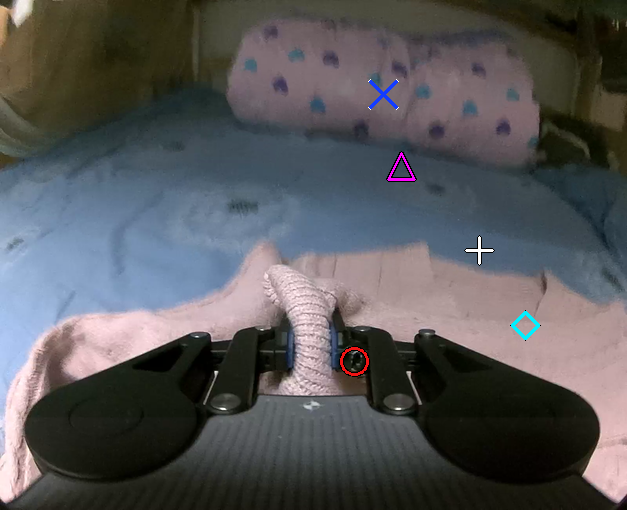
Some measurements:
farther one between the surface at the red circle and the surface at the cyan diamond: the surface at the cyan diamond
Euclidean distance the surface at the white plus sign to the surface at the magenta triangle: 12.9 inches
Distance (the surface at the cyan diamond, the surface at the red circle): 8.3 inches
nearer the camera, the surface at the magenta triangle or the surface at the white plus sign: the surface at the white plus sign
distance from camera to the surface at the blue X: 24.3 inches
